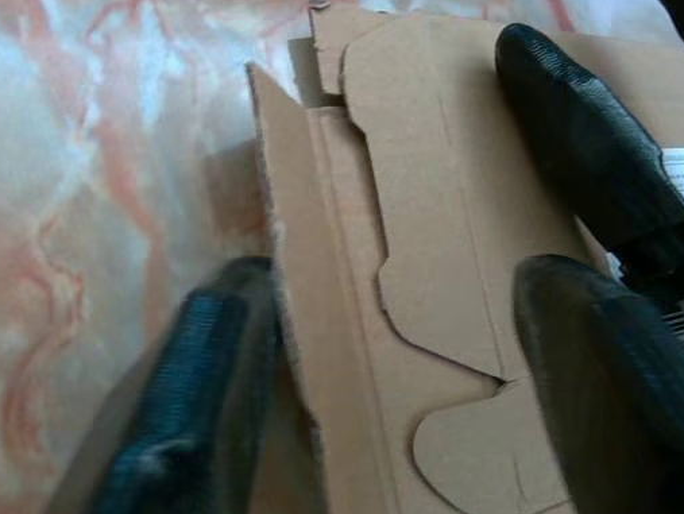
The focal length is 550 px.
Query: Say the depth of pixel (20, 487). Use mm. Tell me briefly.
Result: Pixel (20, 487) sits about 100mm away.
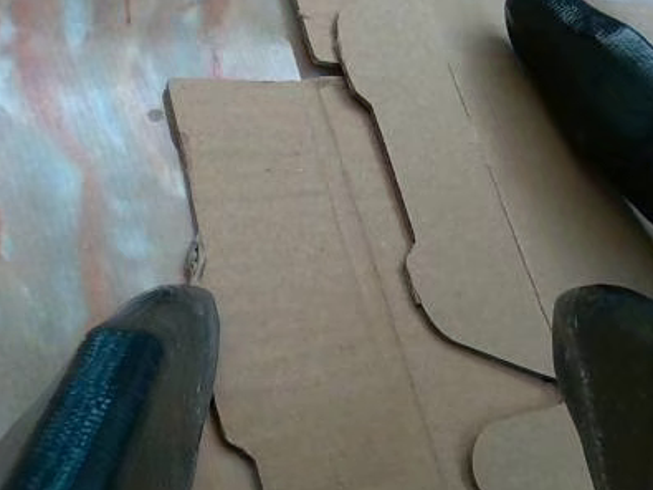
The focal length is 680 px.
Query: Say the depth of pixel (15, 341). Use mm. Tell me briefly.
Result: Pixel (15, 341) sits about 104mm away.
